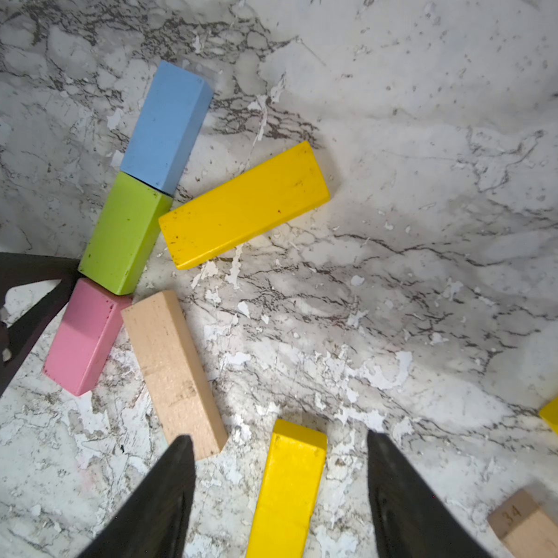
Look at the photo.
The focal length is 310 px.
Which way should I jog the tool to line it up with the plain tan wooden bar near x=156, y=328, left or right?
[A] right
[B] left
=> [B]
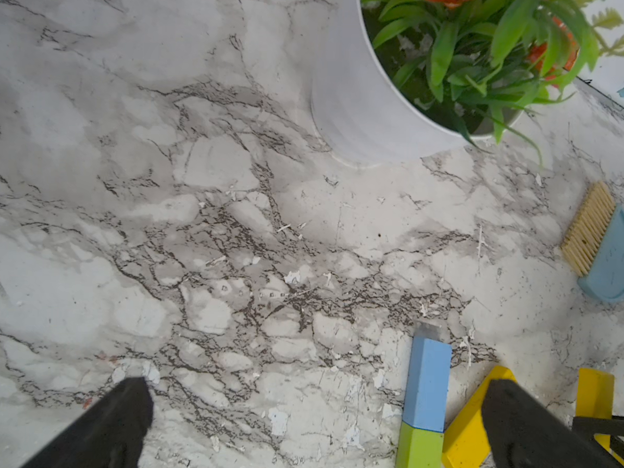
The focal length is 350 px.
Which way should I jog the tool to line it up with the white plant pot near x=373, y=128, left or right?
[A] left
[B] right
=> [B]
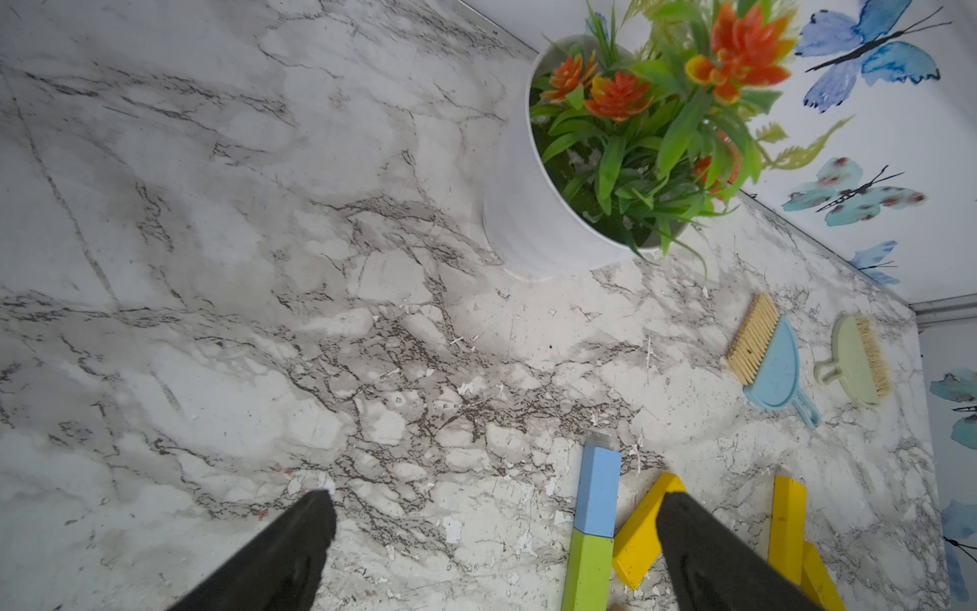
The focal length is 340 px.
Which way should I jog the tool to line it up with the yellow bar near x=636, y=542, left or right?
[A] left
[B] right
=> [B]
